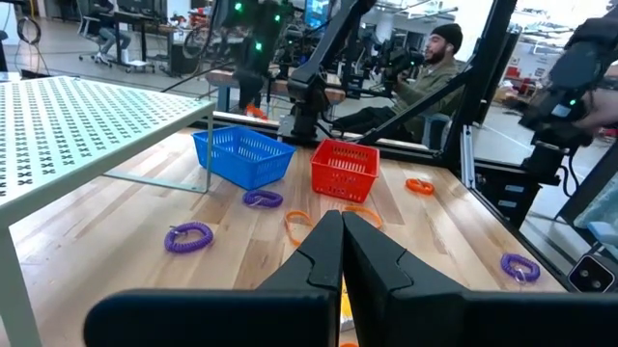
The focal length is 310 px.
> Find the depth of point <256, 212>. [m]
~0.449 meters.
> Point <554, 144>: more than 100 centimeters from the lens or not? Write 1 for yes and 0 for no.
0
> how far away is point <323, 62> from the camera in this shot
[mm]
~702 millimeters.
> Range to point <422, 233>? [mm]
~459 millimeters.
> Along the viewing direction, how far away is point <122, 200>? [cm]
~42.7 centimeters.
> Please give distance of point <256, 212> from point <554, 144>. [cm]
~73.9 centimeters.
